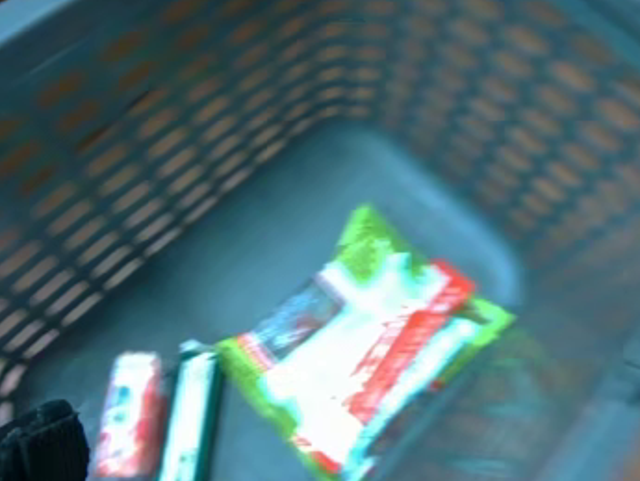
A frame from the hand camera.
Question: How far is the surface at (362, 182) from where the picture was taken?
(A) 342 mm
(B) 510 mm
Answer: B

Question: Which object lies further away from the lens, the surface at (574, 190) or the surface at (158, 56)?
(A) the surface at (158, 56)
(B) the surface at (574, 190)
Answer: B

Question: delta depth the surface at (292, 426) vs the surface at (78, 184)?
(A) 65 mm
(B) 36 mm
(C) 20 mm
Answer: A

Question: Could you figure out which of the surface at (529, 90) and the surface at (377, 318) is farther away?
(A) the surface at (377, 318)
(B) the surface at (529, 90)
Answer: A

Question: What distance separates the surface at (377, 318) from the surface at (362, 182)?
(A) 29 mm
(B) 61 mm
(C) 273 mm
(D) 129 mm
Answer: D

